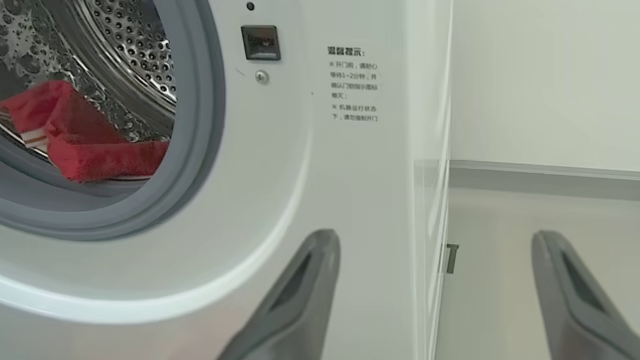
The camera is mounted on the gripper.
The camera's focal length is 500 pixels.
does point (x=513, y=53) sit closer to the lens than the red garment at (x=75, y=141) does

nope

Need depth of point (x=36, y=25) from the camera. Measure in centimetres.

68.2 cm

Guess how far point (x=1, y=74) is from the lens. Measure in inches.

23.7 in

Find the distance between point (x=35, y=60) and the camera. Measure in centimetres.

66.5 cm

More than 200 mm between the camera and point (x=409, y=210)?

yep

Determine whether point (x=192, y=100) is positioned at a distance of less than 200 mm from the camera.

nope

